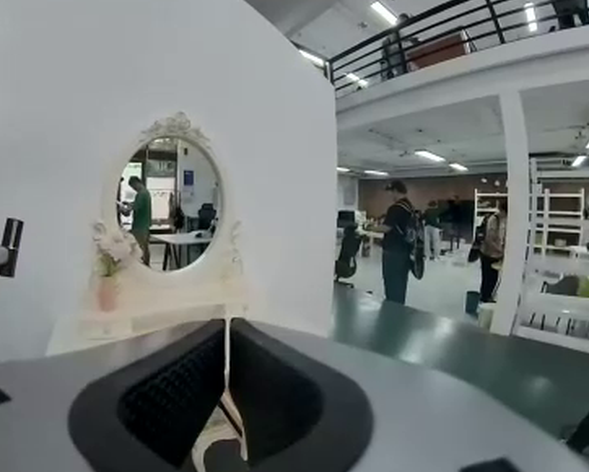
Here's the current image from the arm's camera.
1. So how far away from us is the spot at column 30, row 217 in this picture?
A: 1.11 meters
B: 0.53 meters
B
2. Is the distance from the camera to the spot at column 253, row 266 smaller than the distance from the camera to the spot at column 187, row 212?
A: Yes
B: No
B
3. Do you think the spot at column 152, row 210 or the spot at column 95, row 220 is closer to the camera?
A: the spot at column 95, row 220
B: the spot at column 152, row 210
A
